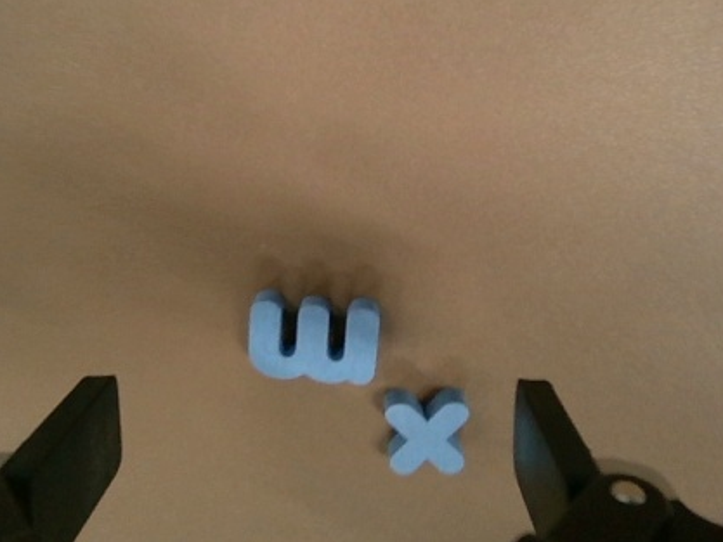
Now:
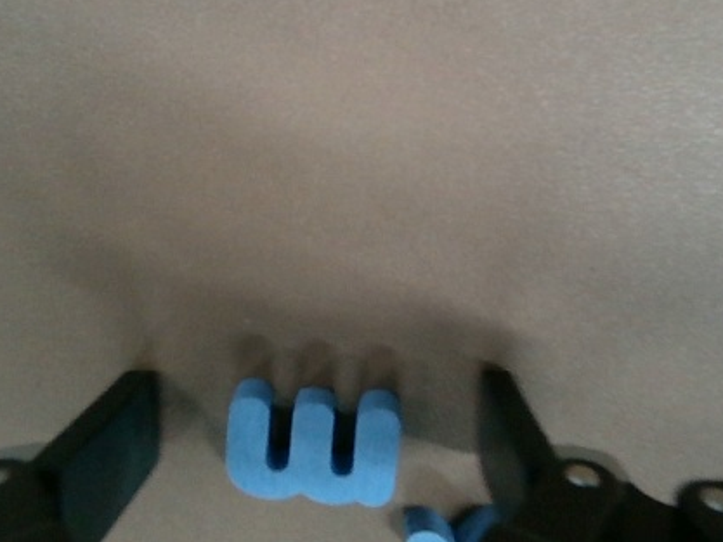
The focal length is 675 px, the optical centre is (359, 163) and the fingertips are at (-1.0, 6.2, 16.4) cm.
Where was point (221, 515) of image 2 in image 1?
[243, 390]
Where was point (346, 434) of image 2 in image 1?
[339, 330]
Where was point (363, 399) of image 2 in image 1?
[351, 304]
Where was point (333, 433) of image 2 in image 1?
[329, 329]
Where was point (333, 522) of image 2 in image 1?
[329, 395]
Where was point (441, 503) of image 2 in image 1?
[413, 385]
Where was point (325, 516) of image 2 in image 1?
[323, 391]
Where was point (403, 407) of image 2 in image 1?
[382, 310]
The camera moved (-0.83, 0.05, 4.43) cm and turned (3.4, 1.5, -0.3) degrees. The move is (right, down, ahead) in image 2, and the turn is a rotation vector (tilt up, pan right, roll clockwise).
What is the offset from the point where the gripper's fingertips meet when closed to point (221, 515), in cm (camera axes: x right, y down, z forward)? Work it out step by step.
Match in image 1: (243, 390)
Lens distortion: small
With the camera's turn undone = (243, 390) rotated by (-3.4, -1.5, 0.3) degrees = (221, 436)
Shift in y = 436 - 515 = -79 px
Pixels from centre = 436 - 163 = 273 px
Depth = (focal length * move down - pixels from centre * move ahead) / shift = (675 * 0.05 - 273 * 4.43) / (-79) = (33.75 - 1209.39) / (-79) = -1175.64 / (-79) = 14.9 cm
Right of the camera = (x - centre x) * depth / focal length = (221 - 359) * 14.9 / 675 = -3.0 cm
Down from the camera = (y - centre y) * depth / focal length = (515 - 163) * 14.9 / 675 = 7.8 cm
From the fingertips = (right, down, depth) - fingertips = (-3.0, 7.8, 14.9) - (-1.0, 6.2, 16.4) = (-2.0, 1.6, -1.5) cm
Between the fingers? maybe
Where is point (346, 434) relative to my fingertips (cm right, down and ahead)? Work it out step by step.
Match in image 1: (339, 330)
Lens distortion: small
With the camera's turn undone = (339, 330) rotated by (-3.4, -1.5, 0.3) degrees = (320, 373)
Shift in y = 373 - 434 = -61 px
Pixels from centre = 373 - 163 = 210 px
Depth = (focal length * move down - pixels from centre * move ahead) / shift = (675 * 0.05 - 210 * 4.43) / (-61) = (33.75 - 930.3) / (-61) = -896.55 / (-61) = 14.7 cm
Right of the camera = (x - centre x) * depth / focal length = (346 - 359) * 14.7 / 675 = -0.3 cm
Down from the camera = (y - centre y) * depth / focal length = (434 - 163) * 14.7 / 675 = 5.9 cm
From the fingertips = (right, down, depth) - fingertips = (-0.3, 5.9, 14.7) - (-1.0, 6.2, 16.4) = (0.7, -0.3, -1.7) cm
Between the fingers? yes
